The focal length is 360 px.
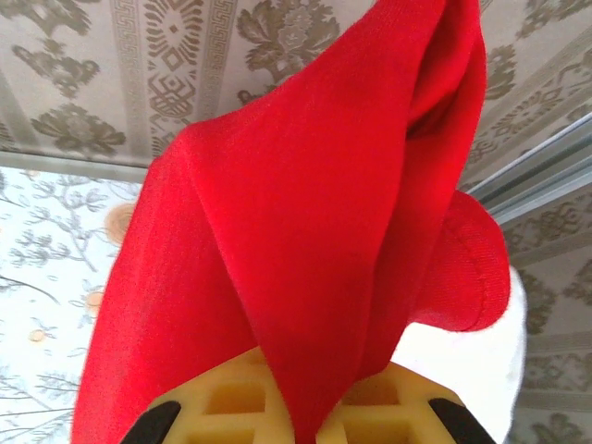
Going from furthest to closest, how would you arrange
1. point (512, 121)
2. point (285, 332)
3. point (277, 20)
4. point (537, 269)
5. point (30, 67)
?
point (537, 269) → point (512, 121) → point (30, 67) → point (277, 20) → point (285, 332)

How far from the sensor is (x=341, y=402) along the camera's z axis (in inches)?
2.77

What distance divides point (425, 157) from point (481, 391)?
0.24 m

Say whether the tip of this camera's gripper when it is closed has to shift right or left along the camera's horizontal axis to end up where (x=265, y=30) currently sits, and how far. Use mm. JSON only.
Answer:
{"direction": "left", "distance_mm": 22}

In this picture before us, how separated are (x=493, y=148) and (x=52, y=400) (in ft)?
1.37

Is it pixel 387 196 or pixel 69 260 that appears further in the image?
pixel 69 260

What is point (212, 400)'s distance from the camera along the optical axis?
2.55 inches

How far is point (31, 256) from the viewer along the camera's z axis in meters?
0.27

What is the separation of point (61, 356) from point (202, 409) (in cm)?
25.5

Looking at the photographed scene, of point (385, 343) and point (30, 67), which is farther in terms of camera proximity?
point (30, 67)

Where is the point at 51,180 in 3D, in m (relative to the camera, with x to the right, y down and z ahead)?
(-0.206, -0.034, 0.298)

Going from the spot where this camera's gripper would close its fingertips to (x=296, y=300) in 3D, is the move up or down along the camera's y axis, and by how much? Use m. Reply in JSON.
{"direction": "up", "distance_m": 0.020}

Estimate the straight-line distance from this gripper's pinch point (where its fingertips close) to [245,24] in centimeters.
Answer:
19.7

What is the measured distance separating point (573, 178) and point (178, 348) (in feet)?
1.27

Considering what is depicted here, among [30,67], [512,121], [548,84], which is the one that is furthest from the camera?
[512,121]

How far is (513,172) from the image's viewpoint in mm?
377

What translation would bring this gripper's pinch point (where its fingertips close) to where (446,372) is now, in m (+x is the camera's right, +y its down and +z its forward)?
(0.105, 0.073, 0.164)

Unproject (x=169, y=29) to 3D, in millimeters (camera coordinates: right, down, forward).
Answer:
(-77, -115, 213)

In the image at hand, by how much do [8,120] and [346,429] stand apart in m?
0.34

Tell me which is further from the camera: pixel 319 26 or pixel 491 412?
pixel 491 412

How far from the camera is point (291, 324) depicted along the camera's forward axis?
2.71 inches

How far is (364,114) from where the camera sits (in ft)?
0.24

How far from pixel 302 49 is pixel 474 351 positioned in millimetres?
242

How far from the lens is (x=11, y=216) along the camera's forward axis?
0.912 feet

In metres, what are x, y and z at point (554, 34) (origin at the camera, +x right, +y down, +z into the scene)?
(0.165, -0.121, 0.230)

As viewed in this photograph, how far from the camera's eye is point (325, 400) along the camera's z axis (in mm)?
62

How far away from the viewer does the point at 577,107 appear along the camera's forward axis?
29.7 cm
